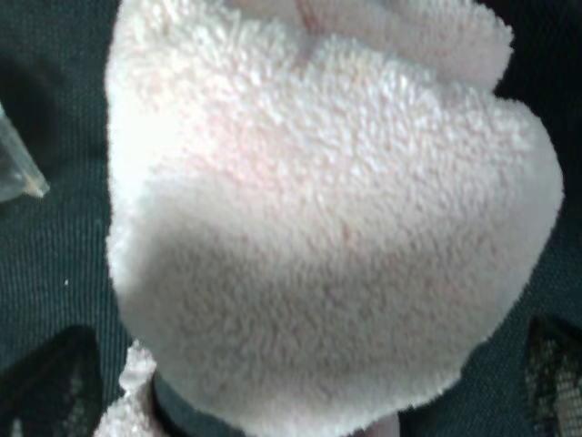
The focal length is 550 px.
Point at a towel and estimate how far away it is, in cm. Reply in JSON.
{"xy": [319, 228], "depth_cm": 8.9}
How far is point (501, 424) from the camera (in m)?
0.204
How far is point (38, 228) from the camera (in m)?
0.182
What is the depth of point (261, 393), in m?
0.104
